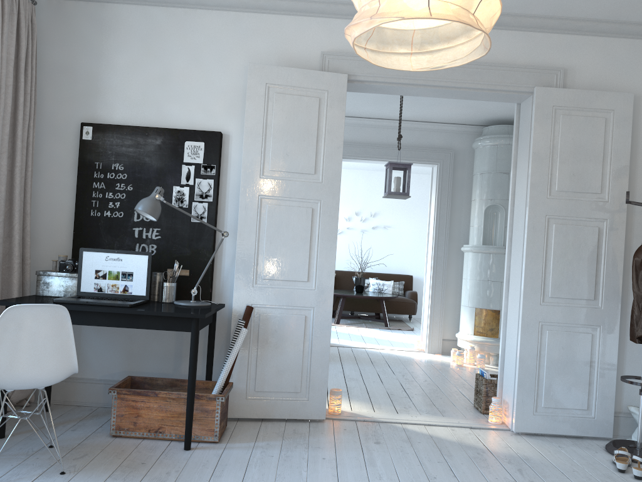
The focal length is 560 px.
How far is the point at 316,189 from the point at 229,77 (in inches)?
38.7

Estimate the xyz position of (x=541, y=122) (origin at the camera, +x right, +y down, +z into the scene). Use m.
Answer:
(1.48, -0.86, 3.74)

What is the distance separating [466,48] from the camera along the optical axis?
1319 mm

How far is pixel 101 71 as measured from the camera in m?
3.81

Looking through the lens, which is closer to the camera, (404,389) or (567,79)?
(567,79)

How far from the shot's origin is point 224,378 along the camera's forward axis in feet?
11.0

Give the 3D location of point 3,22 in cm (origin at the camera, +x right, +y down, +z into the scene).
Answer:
(-189, -136, 332)

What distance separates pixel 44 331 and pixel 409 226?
885 centimetres

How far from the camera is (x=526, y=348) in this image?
12.3 feet

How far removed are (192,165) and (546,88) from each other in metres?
2.44

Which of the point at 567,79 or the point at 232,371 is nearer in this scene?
the point at 232,371

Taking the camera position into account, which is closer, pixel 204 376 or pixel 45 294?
pixel 45 294

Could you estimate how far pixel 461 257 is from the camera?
686 centimetres

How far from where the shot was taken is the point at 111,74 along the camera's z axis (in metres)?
3.81

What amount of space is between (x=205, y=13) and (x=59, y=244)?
1870 millimetres

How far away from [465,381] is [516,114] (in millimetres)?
2560

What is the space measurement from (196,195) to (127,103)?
31.4 inches

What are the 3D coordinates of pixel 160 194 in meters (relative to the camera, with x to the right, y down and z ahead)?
(-0.97, -0.34, 3.34)

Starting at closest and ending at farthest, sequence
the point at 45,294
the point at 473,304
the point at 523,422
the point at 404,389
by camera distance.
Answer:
the point at 45,294
the point at 523,422
the point at 404,389
the point at 473,304

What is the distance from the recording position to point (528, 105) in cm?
390

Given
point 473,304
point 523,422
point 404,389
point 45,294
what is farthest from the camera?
point 473,304

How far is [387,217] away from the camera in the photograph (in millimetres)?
10840

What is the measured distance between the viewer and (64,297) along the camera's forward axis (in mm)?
3250
